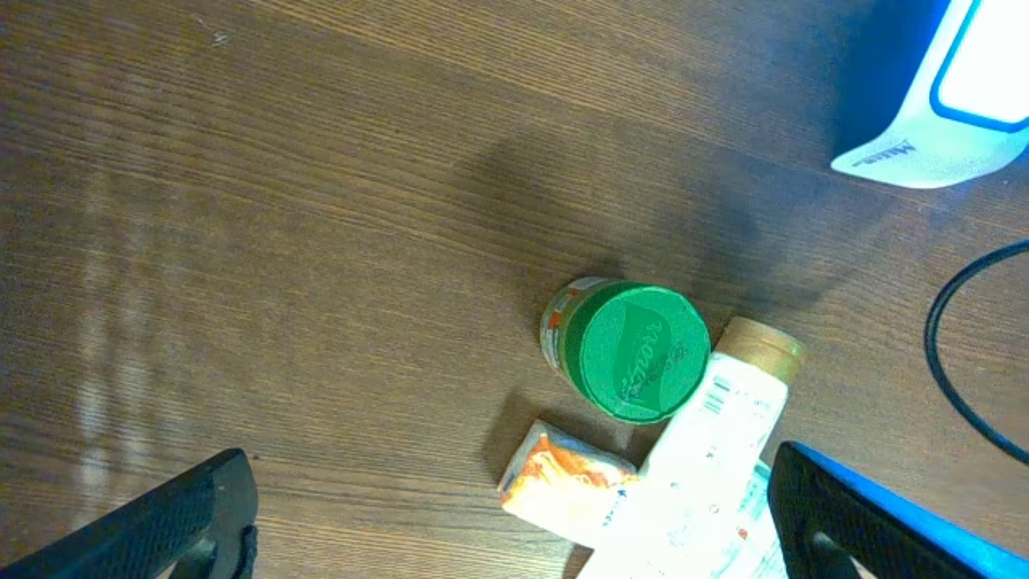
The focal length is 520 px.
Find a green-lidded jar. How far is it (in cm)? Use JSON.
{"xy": [623, 330], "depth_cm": 24.2}
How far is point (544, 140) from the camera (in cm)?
31.8
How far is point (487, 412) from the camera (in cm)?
32.0
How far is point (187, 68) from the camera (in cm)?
27.9
